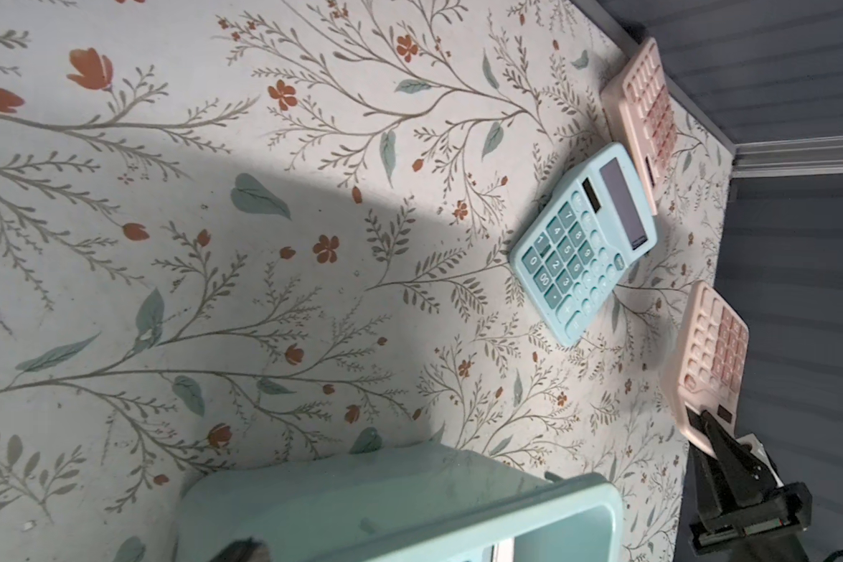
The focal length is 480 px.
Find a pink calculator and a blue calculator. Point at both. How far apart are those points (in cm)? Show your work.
Pink calculator: pixel (701, 378), depth: about 44.5 cm
Blue calculator: pixel (590, 235), depth: about 43.5 cm
Difference in the image plane: about 16.0 cm
Depth difference = 44.5 - 43.5 = 1.0 cm
Distance = sqrt(difference in the image plane^2 + depth difference^2) = sqrt(16.0^2 + 1.0^2) = 16.0 cm
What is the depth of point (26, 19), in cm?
19.0
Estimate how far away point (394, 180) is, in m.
0.31
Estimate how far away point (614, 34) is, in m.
0.49
